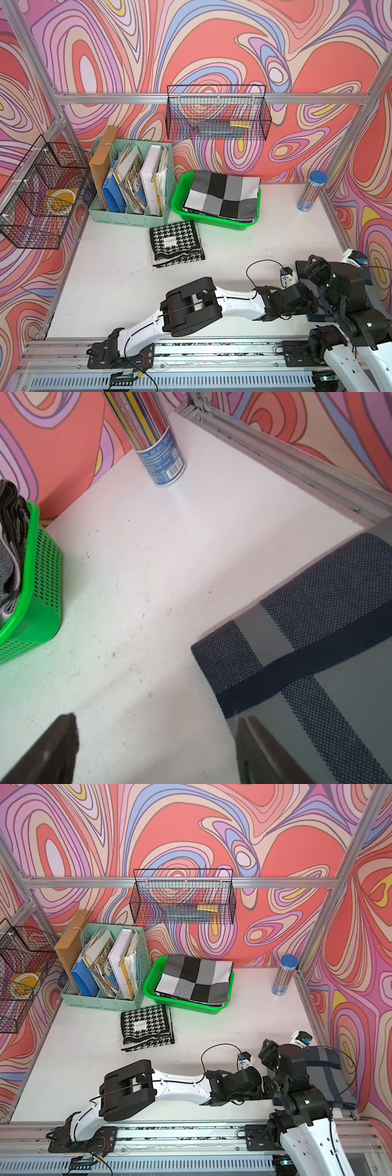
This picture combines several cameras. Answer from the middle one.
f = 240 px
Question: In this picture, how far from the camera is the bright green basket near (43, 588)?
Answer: About 36.9 centimeters.

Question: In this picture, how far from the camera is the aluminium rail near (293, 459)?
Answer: About 35.3 centimeters.

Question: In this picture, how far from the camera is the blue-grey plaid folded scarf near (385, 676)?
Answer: About 18.6 centimeters.

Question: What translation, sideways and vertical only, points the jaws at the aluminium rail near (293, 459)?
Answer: Right by 19.2 centimeters / up by 9.7 centimeters.

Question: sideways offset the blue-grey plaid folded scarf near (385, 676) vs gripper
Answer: Right by 17.3 centimeters.

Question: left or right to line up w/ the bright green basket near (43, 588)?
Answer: Left.

